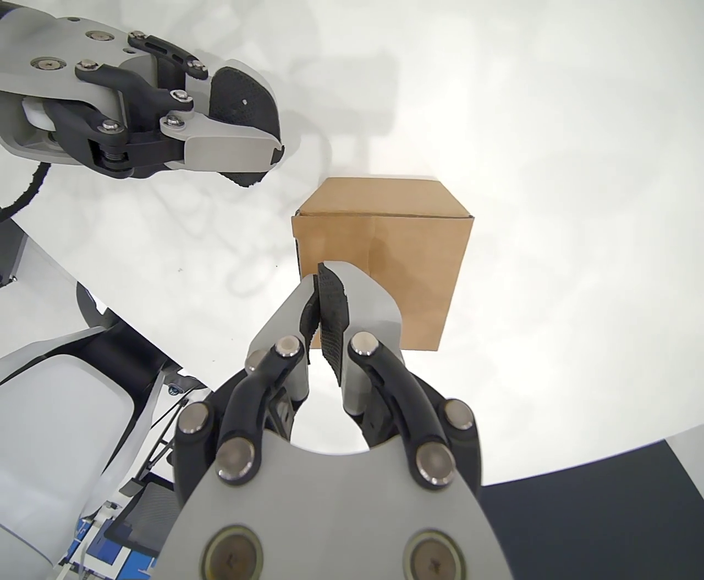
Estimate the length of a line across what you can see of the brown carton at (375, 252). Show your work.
Physical size ~ 8.1 cm
Opposite edges: (292, 229), (457, 275)
Apparent size = sqrt((457 - 292)**2 + (275 - 229)**2) = 171 px
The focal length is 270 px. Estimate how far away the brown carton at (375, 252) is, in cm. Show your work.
Distance from the camera = focal length * physical size / apparent size = 270 * 8.1 / 171 = 12.8 cm
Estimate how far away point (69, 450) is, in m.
0.28
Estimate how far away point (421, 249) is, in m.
0.12
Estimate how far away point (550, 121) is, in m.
0.16
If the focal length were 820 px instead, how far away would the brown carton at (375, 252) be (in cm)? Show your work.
Distance from the camera = focal length * physical size / apparent size = 820 * 8.1 / 171 = 38.8 cm
